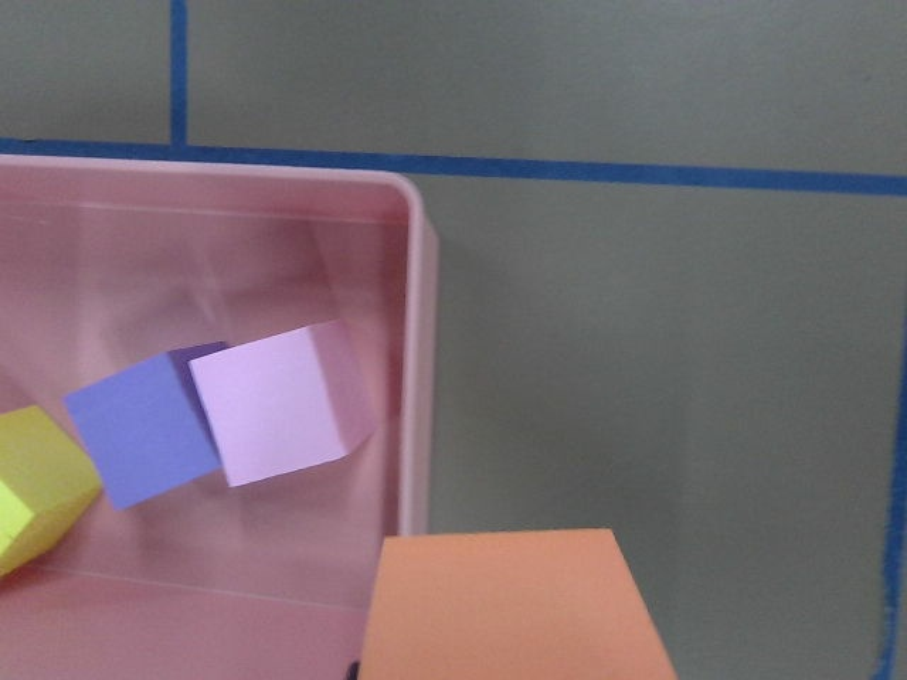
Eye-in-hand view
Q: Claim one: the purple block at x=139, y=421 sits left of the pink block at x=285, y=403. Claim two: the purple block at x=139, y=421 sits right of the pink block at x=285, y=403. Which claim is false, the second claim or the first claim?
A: The second claim
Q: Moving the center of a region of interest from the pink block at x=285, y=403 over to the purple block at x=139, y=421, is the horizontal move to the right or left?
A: Left
